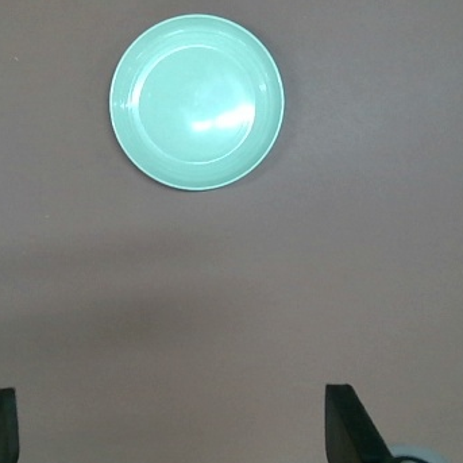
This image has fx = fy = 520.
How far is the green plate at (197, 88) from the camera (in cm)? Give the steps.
Actual size ≈ 19.8 cm
Opposite edges: (197, 15), (197, 189)
Size in pixels = 189 - 15 = 174 px
Distance from the camera = focal length · actual size / size in pixels = 520 · 19.8 / 174 = 59.2 cm
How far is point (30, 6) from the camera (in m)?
0.614
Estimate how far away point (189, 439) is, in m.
0.644
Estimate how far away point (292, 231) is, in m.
0.622
